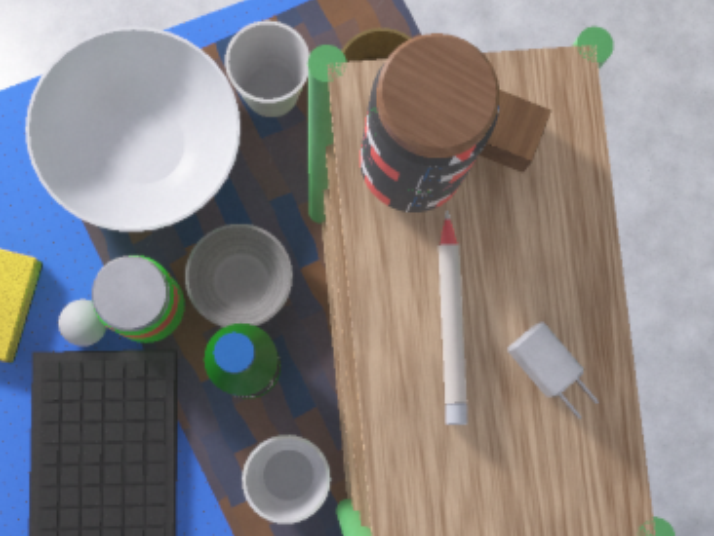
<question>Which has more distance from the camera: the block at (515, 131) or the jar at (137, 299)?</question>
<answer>The jar, it's more distant.</answer>
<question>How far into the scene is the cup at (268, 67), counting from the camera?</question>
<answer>I'd estimate 122.2 centimeters.</answer>
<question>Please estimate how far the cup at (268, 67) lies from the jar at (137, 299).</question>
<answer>Somewhere around 28.2 centimeters.</answer>
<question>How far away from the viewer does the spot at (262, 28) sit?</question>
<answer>It's 113.7 centimeters away.</answer>
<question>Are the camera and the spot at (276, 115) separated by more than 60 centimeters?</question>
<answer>Yes</answer>
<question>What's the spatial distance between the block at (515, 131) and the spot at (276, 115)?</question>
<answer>Just about 56.2 centimeters.</answer>
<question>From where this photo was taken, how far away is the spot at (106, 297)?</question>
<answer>107.7 centimeters from the camera.</answer>
